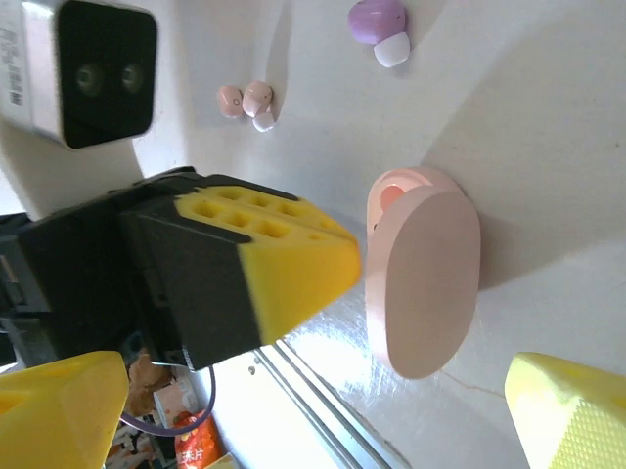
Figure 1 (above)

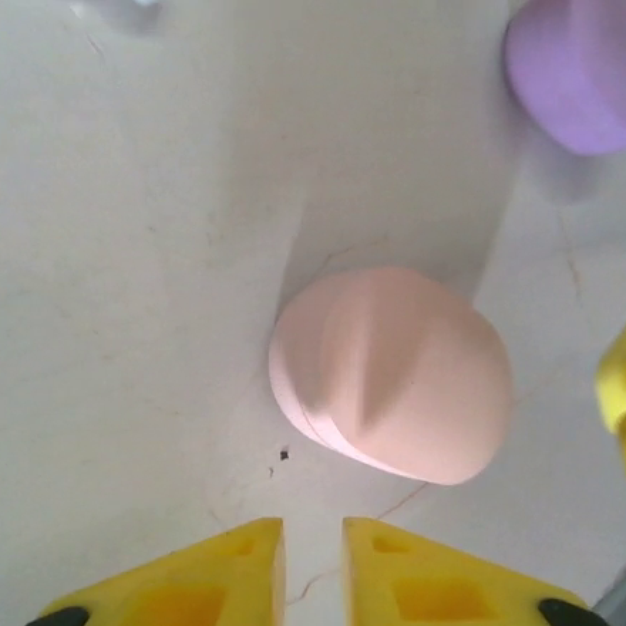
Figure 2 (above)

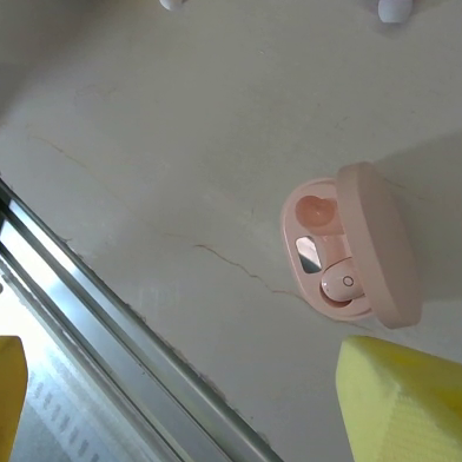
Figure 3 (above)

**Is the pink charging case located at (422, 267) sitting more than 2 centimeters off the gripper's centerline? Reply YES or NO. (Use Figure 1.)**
YES.

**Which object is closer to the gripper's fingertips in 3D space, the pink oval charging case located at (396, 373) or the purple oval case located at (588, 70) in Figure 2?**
pink oval charging case

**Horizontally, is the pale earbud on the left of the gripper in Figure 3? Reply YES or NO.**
NO.

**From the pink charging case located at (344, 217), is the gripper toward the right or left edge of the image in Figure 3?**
left

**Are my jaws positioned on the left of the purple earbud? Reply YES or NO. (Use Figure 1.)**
YES.

